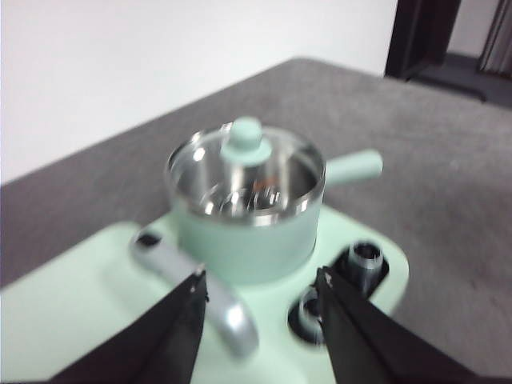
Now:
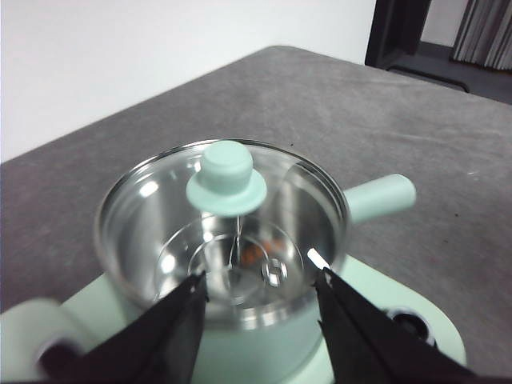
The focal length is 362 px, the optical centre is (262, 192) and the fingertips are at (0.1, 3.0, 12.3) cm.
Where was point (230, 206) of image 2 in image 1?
[248, 158]
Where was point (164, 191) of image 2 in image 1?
[206, 157]
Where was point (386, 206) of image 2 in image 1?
[359, 172]
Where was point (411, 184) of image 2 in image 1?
[380, 159]
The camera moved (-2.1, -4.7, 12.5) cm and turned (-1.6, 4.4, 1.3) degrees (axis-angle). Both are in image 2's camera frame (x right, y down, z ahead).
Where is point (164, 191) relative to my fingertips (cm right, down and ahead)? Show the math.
In image 1: (206, 157)
Lens distortion: small
Corrected for the turn = (206, 157) rotated by (1.6, -4.4, -1.3) degrees = (176, 148)
Shift in y = 148 - 191 = -43 px
Pixels from centre = 148 - 192 = -44 px
Depth = (focal length * move down - pixels from centre * move ahead) / shift = (362 * (-4.7) - (-44) * 12.5) / (-43) = (-1701.4 - (-550)) / (-43) = -1151.4 / (-43) = 26.8 cm
Right of the camera = (x - centre x) * depth / focal length = (164 - 262) * 26.8 / 362 = -7.3 cm
Down from the camera = (y - centre y) * depth / focal length = (191 - 192) * 26.8 / 362 = -0.1 cm
Offset = (right, down, depth) - fingertips = (-7.3, -0.1, 26.8) - (0.1, 3.0, 12.3) = (-7.4, -3.1, 14.5) cm
Between the fingers? no
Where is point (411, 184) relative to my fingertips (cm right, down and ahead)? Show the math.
In image 1: (380, 159)
Lens distortion: small
Corrected for the turn = (380, 159) rotated by (1.6, -4.4, -1.3) degrees = (349, 147)
Shift in x = 349 - 411 = -62 px
Pixels from centre = 349 - 262 = 87 px
Depth = (focal length * move right - pixels from centre * move ahead) / shift = (362 * (-2.1) - 87 * 12.5) / (-62) = (-760.2 - 1087.5) / (-62) = -1847.7 / (-62) = 29.8 cm
Right of the camera = (x - centre x) * depth / focal length = (411 - 262) * 29.8 / 362 = 12.3 cm
Down from the camera = (y - centre y) * depth / focal length = (184 - 192) * 29.8 / 362 = -0.7 cm
Offset = (right, down, depth) - fingertips = (12.3, -0.7, 29.8) - (0.1, 3.0, 12.3) = (12.2, -3.7, 17.5) cm
Between the fingers? no
